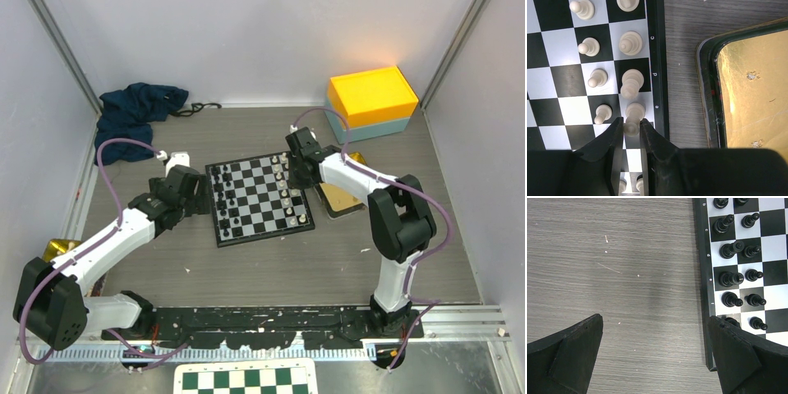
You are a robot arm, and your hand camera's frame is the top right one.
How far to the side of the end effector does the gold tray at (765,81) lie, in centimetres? right 12.6 centimetres
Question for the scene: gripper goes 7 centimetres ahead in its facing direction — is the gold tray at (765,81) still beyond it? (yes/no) no
